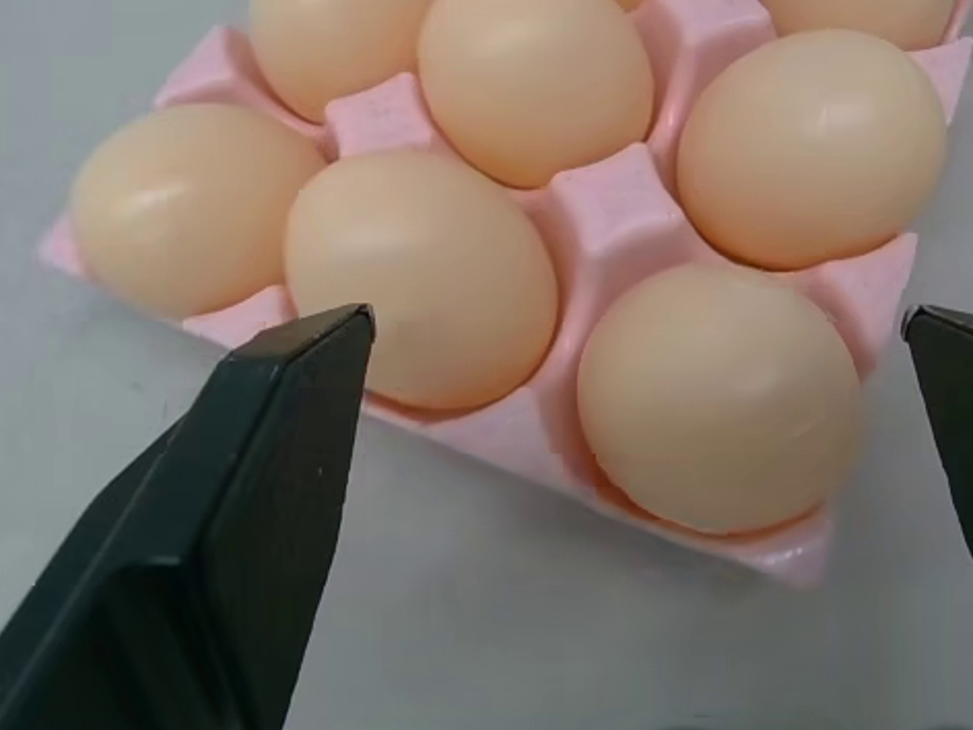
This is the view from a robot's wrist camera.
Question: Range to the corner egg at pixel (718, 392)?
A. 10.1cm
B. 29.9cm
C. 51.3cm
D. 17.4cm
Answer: A

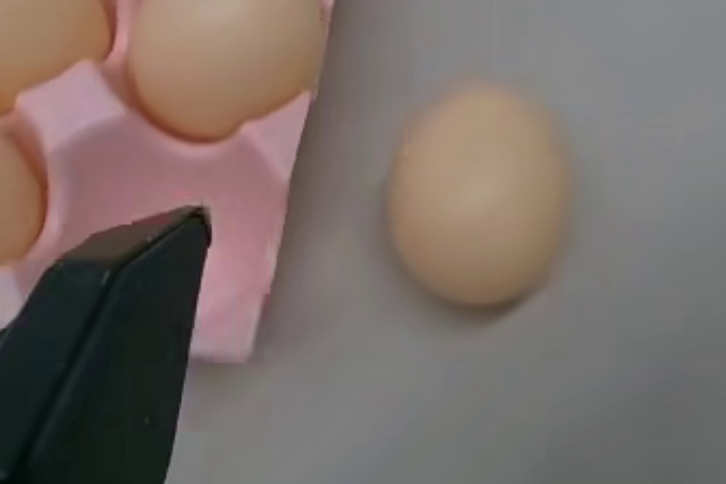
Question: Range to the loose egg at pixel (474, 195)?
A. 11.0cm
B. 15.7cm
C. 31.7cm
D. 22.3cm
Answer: B

